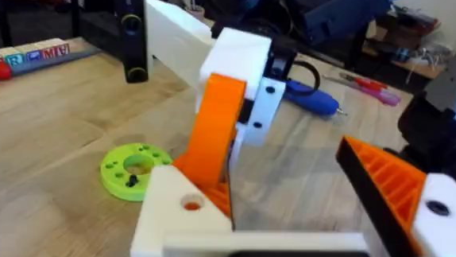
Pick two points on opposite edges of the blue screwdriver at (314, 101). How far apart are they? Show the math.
Actual span ≈ 4.7 cm
Opposite edges: (310, 111), (320, 90)
Span in pixels = √((320 − 310)² + (111 − 90)²) = 23 px
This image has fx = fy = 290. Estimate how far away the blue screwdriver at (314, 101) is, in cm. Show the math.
Depth = focal length × actual span / span in pixels = 290 × 4.7 / 23 = 59.3 cm
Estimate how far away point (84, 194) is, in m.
0.33
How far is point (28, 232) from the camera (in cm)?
28.6
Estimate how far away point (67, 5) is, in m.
3.04
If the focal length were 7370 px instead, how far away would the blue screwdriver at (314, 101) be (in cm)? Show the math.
Depth = focal length × actual span / span in pixels = 7370 × 4.7 / 23 = 1506.0 cm
